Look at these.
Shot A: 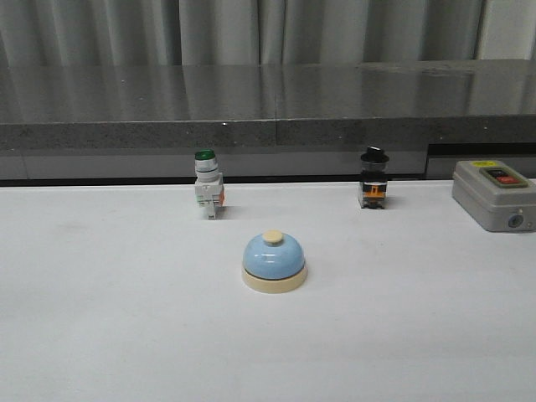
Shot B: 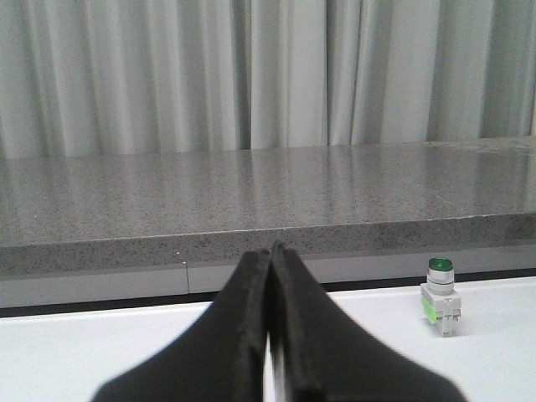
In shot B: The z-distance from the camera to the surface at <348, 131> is 1136 mm.
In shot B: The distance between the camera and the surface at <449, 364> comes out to 408 mm.
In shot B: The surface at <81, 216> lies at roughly 581 mm from the camera.
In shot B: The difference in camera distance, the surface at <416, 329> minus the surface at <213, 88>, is -621 mm.
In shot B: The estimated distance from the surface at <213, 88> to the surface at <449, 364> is 863 mm.
